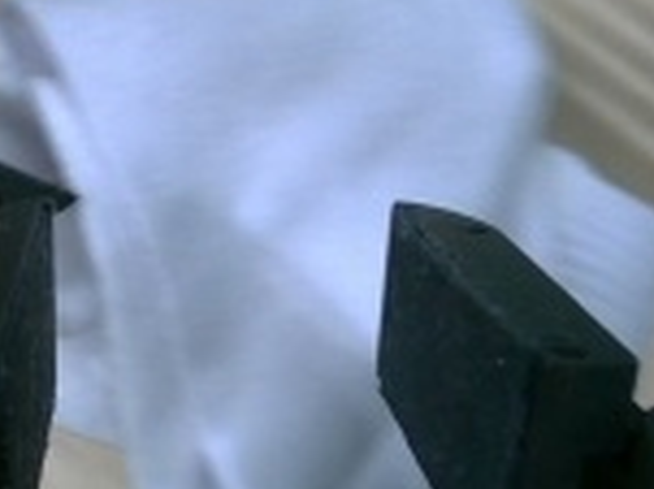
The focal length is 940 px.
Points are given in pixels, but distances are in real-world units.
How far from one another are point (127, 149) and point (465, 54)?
0.177ft

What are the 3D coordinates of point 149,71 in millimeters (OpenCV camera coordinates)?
(-26, -25, 133)

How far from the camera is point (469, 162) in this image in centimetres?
14.1

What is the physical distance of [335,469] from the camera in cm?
13.1

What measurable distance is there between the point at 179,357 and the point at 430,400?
0.166ft

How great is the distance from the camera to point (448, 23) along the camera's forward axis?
0.499 feet

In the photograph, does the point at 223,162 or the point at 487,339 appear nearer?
the point at 487,339

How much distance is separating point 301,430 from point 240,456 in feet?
0.036

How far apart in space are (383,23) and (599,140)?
0.061m

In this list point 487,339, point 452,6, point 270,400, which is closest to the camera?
point 487,339

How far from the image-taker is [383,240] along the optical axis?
5.27 inches

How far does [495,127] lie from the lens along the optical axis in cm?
14.3

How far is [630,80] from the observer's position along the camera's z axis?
0.631ft

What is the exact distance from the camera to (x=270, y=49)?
0.141 meters

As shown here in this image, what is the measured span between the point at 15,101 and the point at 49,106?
0.010 meters

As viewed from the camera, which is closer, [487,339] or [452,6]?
[487,339]

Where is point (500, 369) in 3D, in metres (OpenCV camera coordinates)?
(0.013, 0.010, 0.078)

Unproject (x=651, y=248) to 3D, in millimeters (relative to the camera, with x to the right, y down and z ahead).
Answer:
(52, 1, 168)

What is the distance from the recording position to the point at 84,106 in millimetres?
126

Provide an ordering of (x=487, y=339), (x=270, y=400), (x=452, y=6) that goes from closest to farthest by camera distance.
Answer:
(x=487, y=339)
(x=270, y=400)
(x=452, y=6)

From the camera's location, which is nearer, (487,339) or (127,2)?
(487,339)

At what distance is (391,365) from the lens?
10.1cm

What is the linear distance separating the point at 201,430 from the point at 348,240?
0.109ft
